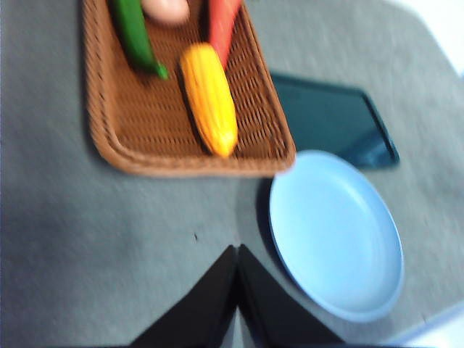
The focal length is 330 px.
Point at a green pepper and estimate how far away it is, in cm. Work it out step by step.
Location: (136, 35)
Opposite edges: (121, 46), (148, 36)
Size in pixels = sqrt((148 - 121)^2 + (46 - 36)^2) = 29 px
Physical size ≈ 3.0 cm
Distance = focal length * physical size / size in pixels = 330 * 3.0 / 29 = 34.1 cm
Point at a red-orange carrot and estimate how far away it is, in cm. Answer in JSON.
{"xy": [222, 26], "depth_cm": 39.6}
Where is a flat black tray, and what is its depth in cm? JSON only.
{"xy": [330, 119], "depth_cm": 50.7}
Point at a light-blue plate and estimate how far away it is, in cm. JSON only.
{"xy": [335, 233], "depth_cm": 40.5}
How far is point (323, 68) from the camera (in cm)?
56.9
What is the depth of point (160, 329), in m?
0.07
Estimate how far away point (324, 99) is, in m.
0.52
